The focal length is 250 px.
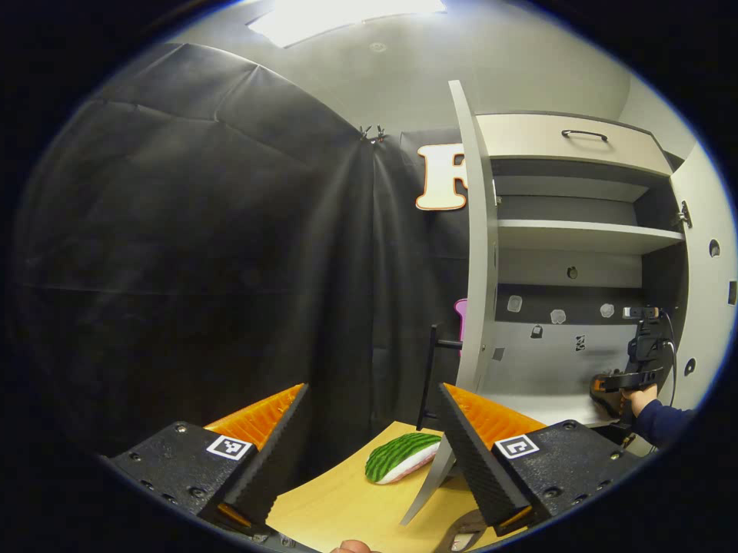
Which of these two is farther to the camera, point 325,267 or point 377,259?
point 377,259

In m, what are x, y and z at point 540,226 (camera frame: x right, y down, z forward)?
(0.325, -0.110, 0.375)

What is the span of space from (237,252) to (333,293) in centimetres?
33.0

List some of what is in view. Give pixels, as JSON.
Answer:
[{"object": "wooden desk", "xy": [342, 507]}]

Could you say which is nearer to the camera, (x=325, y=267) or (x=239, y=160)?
(x=239, y=160)

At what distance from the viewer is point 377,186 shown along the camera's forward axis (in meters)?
0.946

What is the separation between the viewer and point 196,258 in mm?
366

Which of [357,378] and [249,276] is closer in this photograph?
[249,276]

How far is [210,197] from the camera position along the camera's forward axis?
1.242ft

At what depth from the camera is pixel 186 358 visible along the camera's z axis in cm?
33.3

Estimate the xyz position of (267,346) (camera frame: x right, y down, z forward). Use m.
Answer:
(-0.232, 0.181, 0.504)

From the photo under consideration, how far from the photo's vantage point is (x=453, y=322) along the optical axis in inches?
30.62

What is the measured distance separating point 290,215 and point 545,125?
0.658 meters

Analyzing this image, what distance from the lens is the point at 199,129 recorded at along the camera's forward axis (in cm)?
31.5

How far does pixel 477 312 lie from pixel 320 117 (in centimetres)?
81.6

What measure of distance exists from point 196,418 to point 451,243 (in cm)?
89.6

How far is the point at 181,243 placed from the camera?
336 mm

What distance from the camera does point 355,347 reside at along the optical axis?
0.802 m
